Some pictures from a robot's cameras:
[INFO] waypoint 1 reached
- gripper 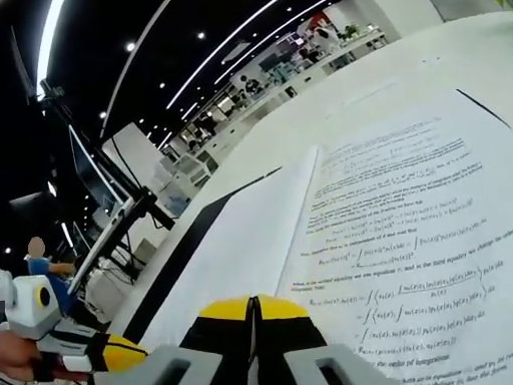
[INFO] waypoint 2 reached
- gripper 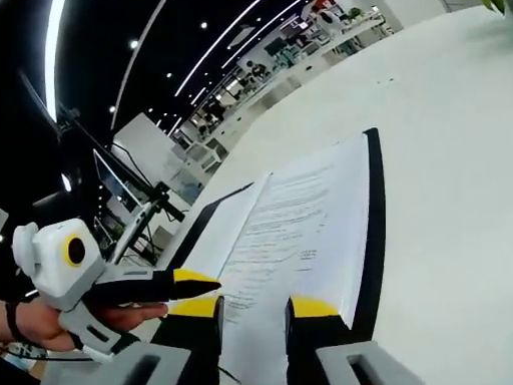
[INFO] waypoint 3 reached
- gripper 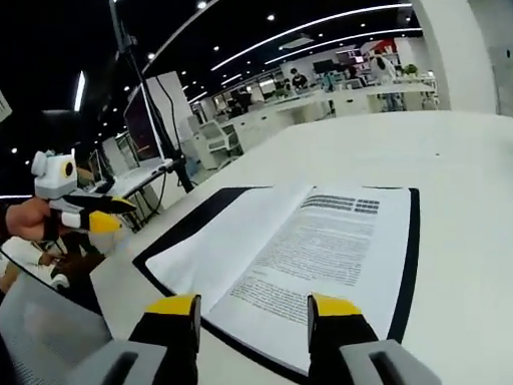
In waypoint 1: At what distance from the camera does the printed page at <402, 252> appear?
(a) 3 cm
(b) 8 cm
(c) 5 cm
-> b
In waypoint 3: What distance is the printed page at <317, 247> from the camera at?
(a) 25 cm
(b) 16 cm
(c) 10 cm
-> a
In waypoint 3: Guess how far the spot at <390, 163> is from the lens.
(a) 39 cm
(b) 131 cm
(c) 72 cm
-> a
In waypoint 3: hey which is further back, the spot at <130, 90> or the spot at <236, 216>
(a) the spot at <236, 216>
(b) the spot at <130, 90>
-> b
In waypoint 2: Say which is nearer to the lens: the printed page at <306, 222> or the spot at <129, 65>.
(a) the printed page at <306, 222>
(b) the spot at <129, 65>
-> a
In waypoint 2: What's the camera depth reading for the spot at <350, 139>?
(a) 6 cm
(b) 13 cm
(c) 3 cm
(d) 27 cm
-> d
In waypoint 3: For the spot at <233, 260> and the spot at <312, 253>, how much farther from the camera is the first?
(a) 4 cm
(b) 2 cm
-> a
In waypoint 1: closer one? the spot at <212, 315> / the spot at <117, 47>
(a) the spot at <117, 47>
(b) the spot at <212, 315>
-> b
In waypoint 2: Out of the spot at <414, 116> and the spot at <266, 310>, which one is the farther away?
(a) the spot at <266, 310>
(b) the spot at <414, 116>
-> b
